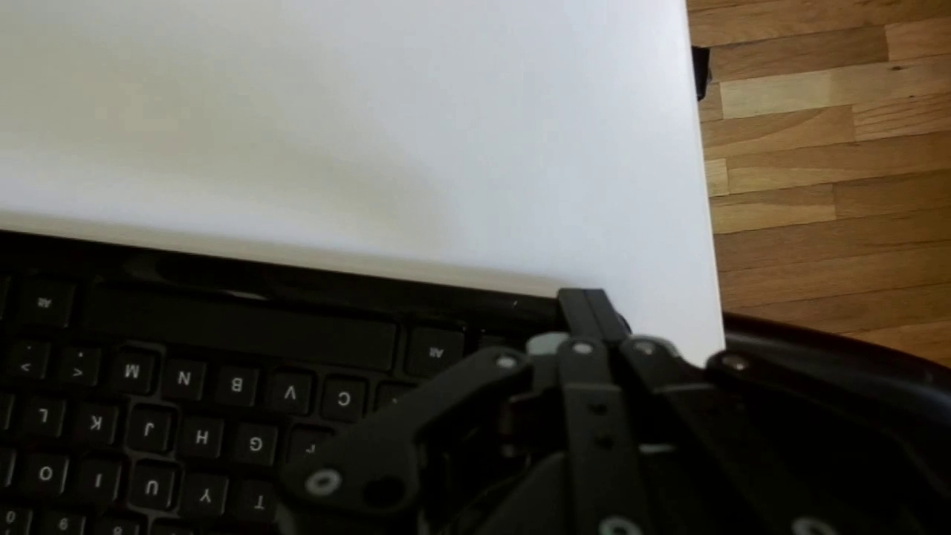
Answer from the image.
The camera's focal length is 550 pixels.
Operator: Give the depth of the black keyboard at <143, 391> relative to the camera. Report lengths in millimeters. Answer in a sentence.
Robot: I'd estimate 192 mm.
